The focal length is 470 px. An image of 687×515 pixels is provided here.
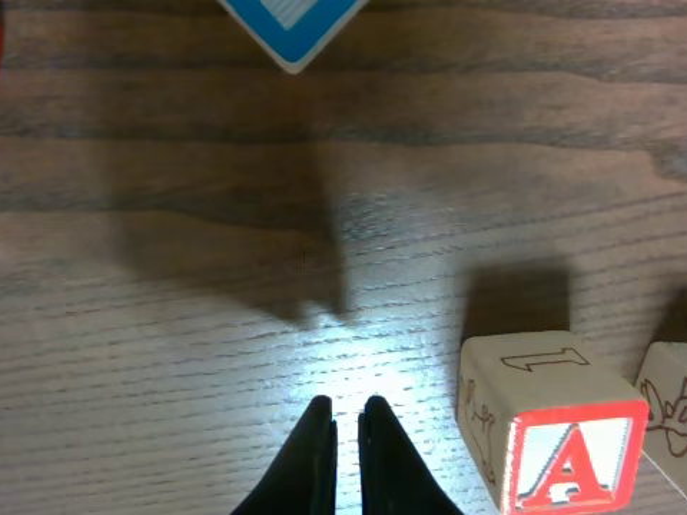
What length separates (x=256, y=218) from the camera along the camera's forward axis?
103 mm

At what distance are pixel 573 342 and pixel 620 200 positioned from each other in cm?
3.6

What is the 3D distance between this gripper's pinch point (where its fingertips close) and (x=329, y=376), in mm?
23

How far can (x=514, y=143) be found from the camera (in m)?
0.104

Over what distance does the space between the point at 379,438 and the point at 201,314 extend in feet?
0.178

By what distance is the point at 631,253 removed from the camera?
11.5 centimetres

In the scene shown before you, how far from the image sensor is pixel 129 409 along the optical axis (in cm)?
11.6

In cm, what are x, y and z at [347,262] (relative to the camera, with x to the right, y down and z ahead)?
(0.1, 0.1, 10.9)

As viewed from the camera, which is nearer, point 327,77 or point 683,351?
point 327,77

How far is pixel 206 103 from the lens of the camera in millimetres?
95

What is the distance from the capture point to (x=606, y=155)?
106 millimetres

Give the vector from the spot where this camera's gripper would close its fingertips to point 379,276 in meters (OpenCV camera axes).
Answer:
(0.009, -0.029, 0.016)

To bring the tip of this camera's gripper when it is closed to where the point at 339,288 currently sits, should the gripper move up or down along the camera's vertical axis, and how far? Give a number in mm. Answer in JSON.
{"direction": "up", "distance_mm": 26}

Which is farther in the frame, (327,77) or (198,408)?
(198,408)

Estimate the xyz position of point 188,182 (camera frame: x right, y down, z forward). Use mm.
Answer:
(-33, -16, 99)

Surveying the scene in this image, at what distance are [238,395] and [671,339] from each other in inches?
4.60

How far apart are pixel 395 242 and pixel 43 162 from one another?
7.7 cm

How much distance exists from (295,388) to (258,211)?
0.047 m

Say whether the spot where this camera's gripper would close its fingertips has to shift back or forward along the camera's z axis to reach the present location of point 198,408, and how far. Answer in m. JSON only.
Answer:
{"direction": "forward", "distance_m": 0.022}

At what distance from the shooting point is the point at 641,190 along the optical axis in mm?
110

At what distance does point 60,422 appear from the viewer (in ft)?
0.378

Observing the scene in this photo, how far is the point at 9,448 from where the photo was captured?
11.6 cm

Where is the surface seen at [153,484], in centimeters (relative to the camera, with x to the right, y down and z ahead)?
(-5.1, 6.1, 12.4)
